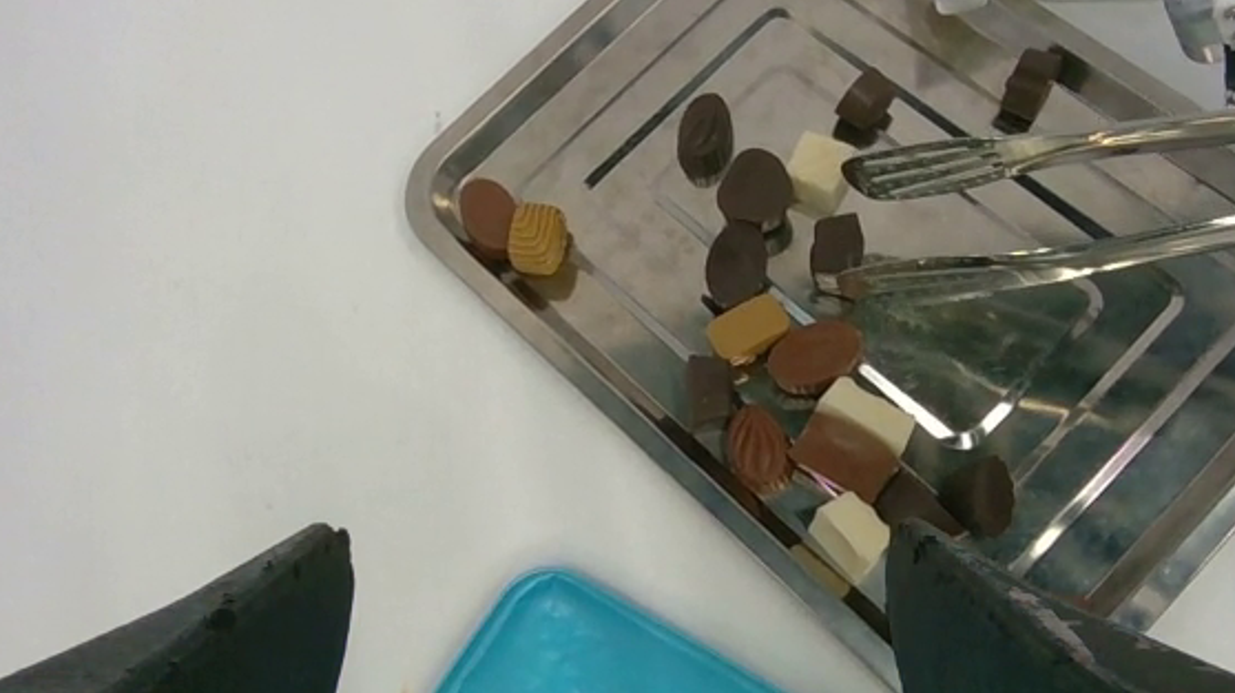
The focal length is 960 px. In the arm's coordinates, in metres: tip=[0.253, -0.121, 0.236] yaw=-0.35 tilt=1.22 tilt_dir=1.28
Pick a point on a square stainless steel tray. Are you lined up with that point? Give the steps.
Square stainless steel tray: at (1149, 384)
Going straight down, the gripper lands at: (711, 661)
Error right in the image ≈ 0.171 m
Error up in the image ≈ 0.100 m
Image right, in the arm's axes = (cos(yaw), sin(yaw)) = (cos(-0.35), sin(-0.35)) = (0.939, -0.343)
Image up, in the arm's axes = (-sin(yaw), cos(yaw)) = (0.343, 0.939)
Move = error right * image right + error up * image up = 0.171 * (0.939, -0.343) + 0.100 * (0.343, 0.939) = (0.195, 0.035) m
Target = tip + move = (0.253, -0.121) + (0.195, 0.035) = (0.448, -0.086) m
Length of the move = sqrt(0.195^2 + 0.035^2) = 0.198 m
Lined up (within 0.02 m)? 0.198 >= 0.02, so no
